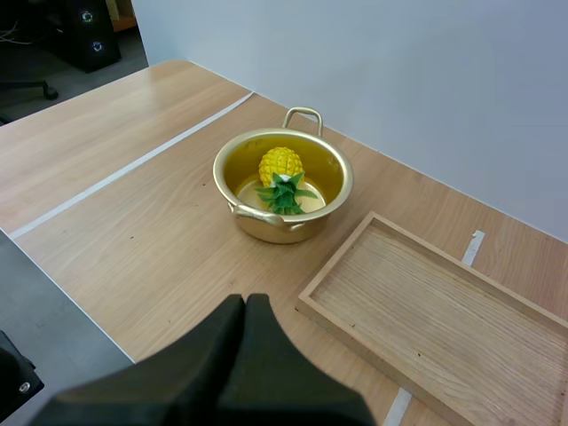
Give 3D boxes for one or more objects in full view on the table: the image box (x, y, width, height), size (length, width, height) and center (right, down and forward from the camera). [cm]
gold metal pot: [213, 107, 140, 136]; [16.8, 16.4, 9.1]; [-0.4, -3.7, 42.9] cm

